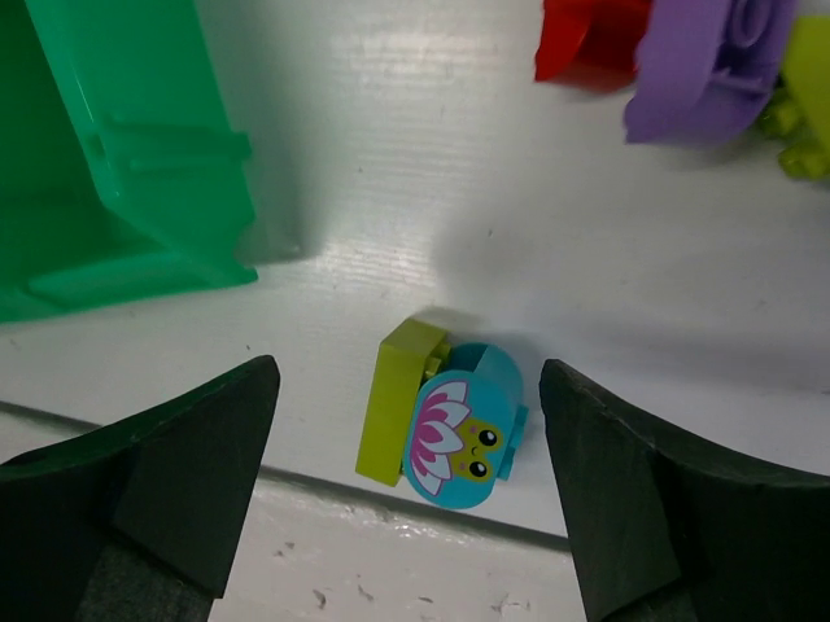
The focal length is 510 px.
Which side, left or right, should the arm veer to avoid clipping the red brick near (590, 33)?
Left.
Swinging the camera left or right: which one points it more at the red brick near (590, 33)?
Right.
If a robot asked for the item further left, in the camera's view, chose wrongly, which did it take, the yellow-green brick near (409, 402) or the purple brick near (707, 58)?
The purple brick.
If someone viewed this photo upside down, would the yellow-green brick near (409, 402) look lower than the red brick near (590, 33) to them?
No.
Going from the top of the image toward the bottom, which do you get to later: the purple brick near (707, 58) or the yellow-green brick near (409, 402)?
The yellow-green brick.
If the purple brick near (707, 58) should be pushed toward the yellow-green brick near (409, 402), do the fingers go on its right or left side in the camera image?
Right.
